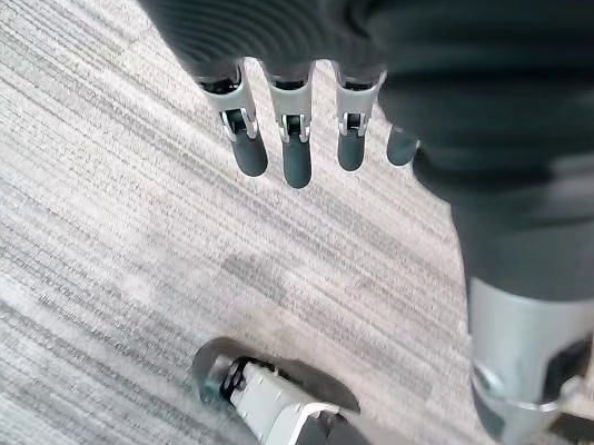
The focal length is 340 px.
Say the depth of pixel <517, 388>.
62 millimetres.

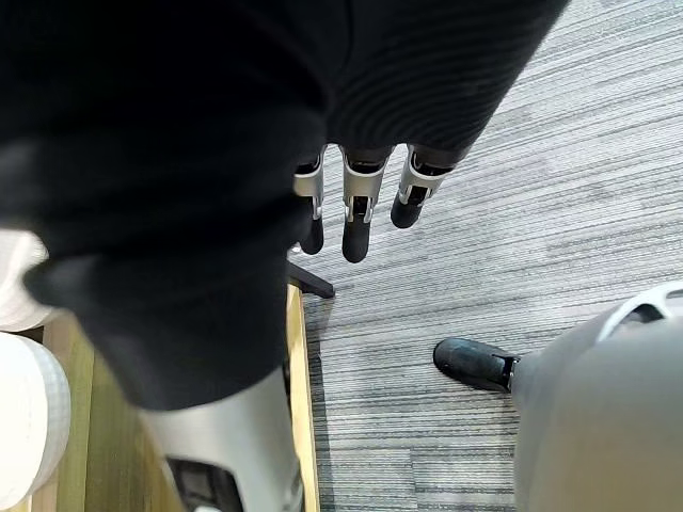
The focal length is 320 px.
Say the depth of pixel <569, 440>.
112 millimetres.

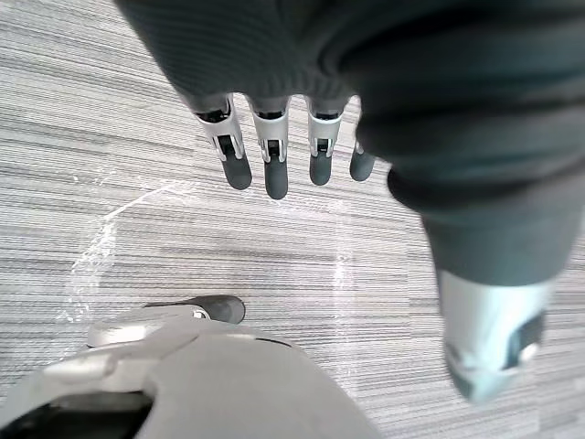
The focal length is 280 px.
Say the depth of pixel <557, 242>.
44 millimetres.

